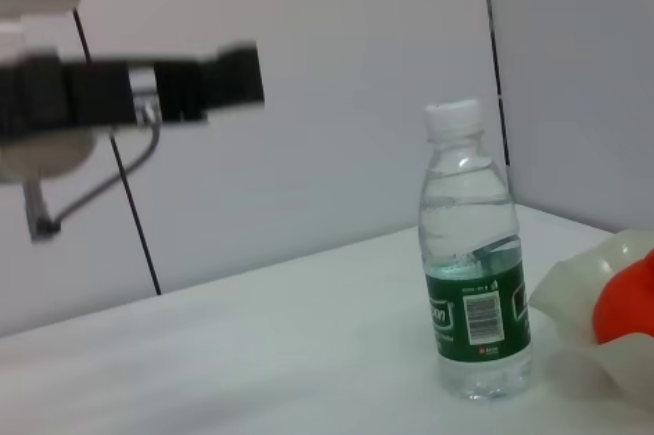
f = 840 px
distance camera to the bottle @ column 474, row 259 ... 483 millimetres
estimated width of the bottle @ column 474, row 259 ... 58 millimetres
